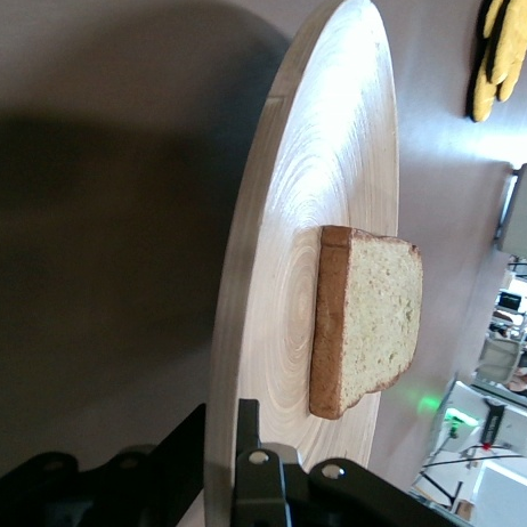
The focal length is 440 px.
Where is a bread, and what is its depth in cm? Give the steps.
Position in the image: (370, 275)
Edge pixels: (360, 397), (373, 235)
Size in the image = √((373 - 360)² + (397 - 235)²) = 163 px
True size ≈ 10.3 cm
Distance from the camera = focal length · true size / size in the image = 440 · 10.3 / 163 = 27.8 cm
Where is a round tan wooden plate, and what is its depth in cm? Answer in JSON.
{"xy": [322, 162], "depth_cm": 22.7}
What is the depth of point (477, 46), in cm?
55.3
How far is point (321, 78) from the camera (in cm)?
19.4
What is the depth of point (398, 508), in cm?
9.5
